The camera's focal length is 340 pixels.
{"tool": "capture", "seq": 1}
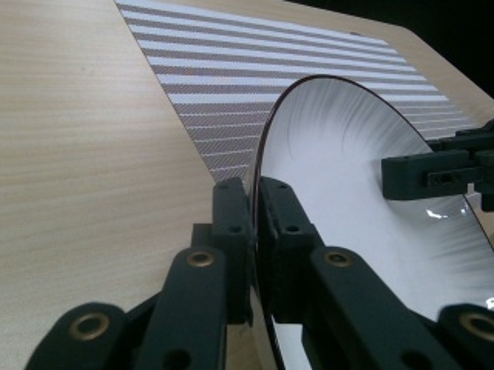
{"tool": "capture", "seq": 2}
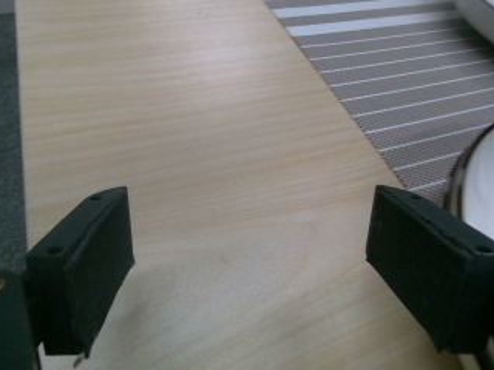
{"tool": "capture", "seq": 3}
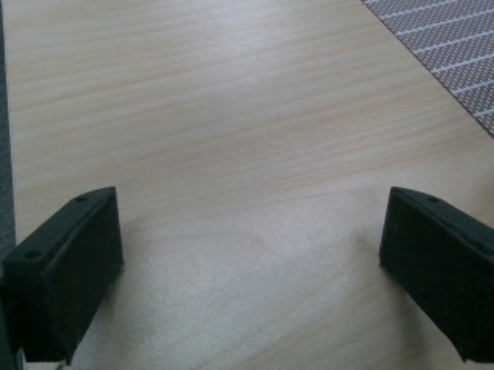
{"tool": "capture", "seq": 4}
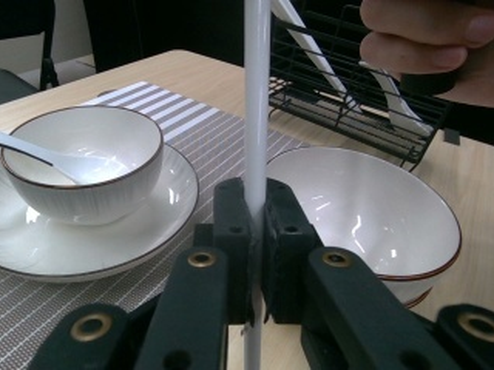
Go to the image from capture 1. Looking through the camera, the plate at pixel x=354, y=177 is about 19.6 cm away.
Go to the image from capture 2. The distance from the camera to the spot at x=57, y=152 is 14.7 cm.
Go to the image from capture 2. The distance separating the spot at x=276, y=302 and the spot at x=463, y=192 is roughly 7.8 cm.
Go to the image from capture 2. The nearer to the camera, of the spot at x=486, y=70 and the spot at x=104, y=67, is the spot at x=104, y=67.
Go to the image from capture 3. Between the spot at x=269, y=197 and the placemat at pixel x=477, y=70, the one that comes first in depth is the spot at x=269, y=197.
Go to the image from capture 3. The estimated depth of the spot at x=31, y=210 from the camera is 10.4 cm.
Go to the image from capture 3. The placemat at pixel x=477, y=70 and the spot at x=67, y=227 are 16.9 cm apart.
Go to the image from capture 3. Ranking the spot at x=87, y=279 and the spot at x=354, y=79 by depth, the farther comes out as the spot at x=354, y=79.
